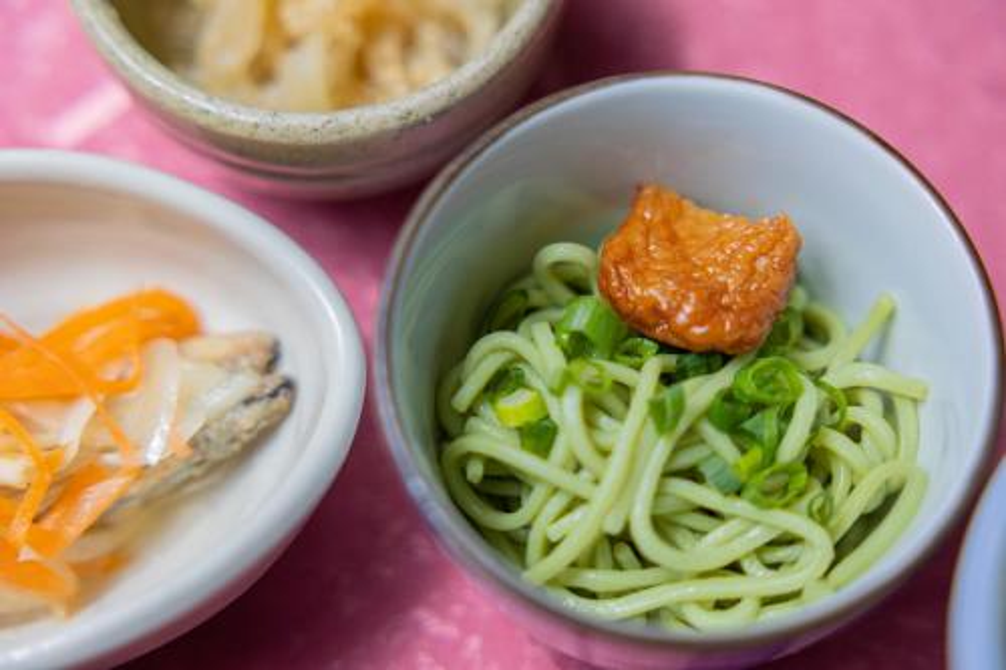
**What distance separates the sliced green onion at [590, 328] from the camera?**
34.2 cm.

**What's the distance to the fried tofu piece at [699, 272] from the camera position?**
33.9 cm.

**depth of the pickled carrot strip at [81, 506]**
34.4 cm.

**Estimate how far from the lens point [139, 85] is.**
36.1 cm.

**For this image, determine the depth of point [815, 168].**
34.9 cm.

**I want to know how far point [860, 423] is from the camera.**
34.1 cm.

**Judge whether point [731, 147] lies more than 20 cm away from the camera.**
Yes.

**What is the true 3D distance from the fried tofu piece at [699, 272] to the sliced green onion at [590, 328]?**
2.1 cm.

